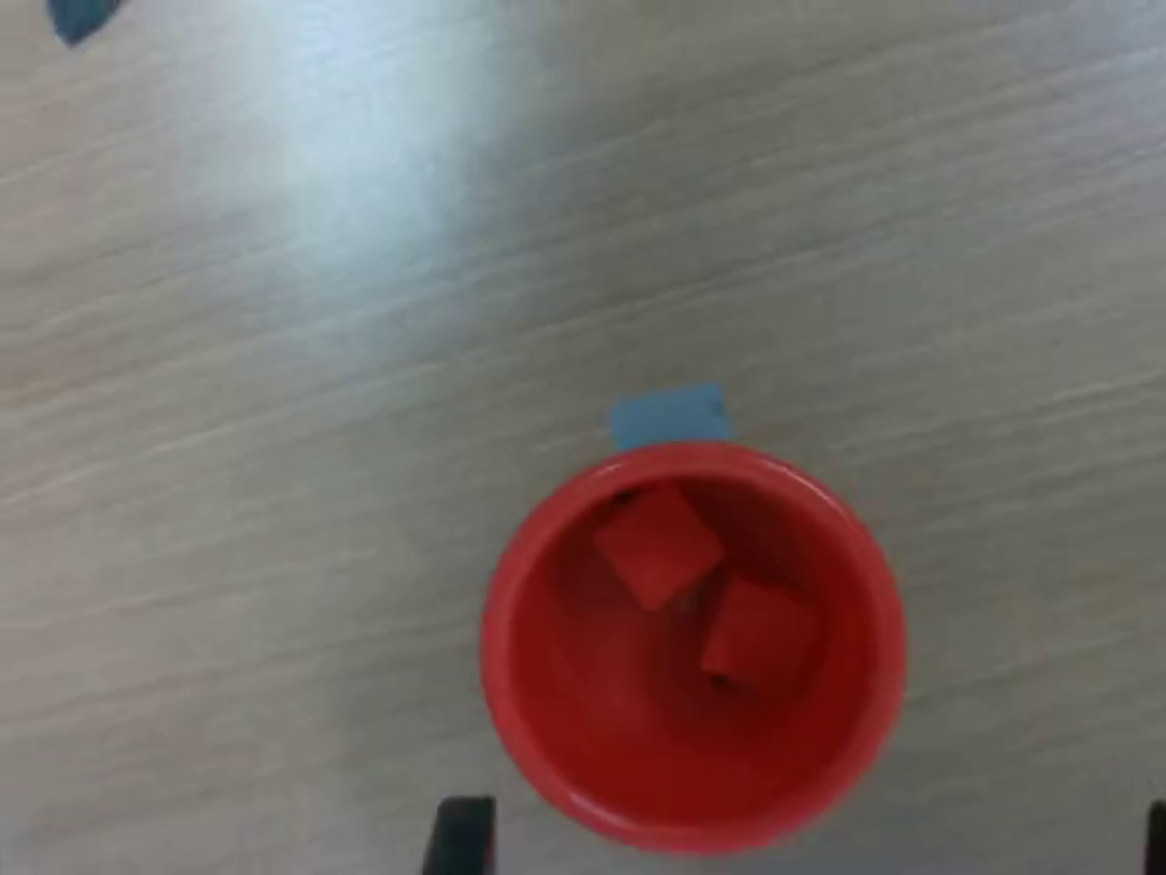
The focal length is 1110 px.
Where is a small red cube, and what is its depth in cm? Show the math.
Position in the image: (658, 545)
Edges: (628, 504), (690, 586)
Size in the image = √((690 − 628)² + (586 − 504)²) = 103 px
Physical size ≈ 2.9 cm
Depth = focal length × physical size / size in the image = 1110 × 2.9 / 103 = 31.3 cm
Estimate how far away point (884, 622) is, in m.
0.249
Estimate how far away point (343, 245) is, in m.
0.312
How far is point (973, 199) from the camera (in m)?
0.307
